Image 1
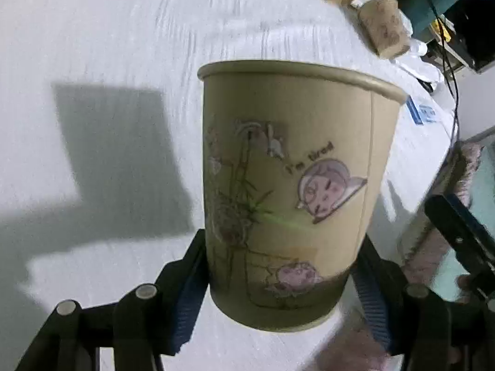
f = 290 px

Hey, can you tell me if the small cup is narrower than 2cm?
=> no
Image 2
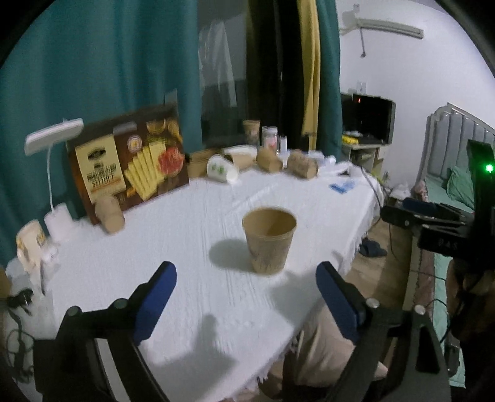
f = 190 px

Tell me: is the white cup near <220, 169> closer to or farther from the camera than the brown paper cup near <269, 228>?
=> farther
